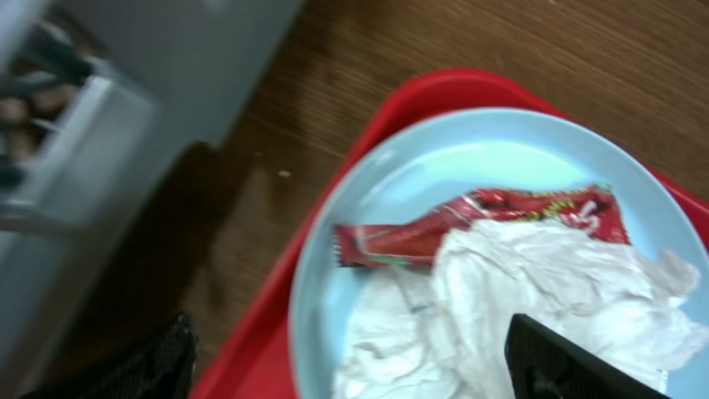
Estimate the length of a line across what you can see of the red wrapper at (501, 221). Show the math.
Physical size ≈ 13.7 cm
Opposite edges: (335, 240), (618, 208)
Size in the image = √((618 − 335)² + (240 − 208)²) = 285 px
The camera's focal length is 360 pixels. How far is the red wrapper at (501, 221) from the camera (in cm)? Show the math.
Depth = focal length × physical size ÷ size in the image = 360 × 13.7 ÷ 285 = 17.3 cm
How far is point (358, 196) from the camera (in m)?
0.165
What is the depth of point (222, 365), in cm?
15.2
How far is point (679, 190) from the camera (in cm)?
16.3
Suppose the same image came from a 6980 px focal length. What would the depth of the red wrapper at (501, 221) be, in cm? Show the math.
Depth = focal length × physical size ÷ size in the image = 6980 × 13.7 ÷ 285 = 335.5 cm
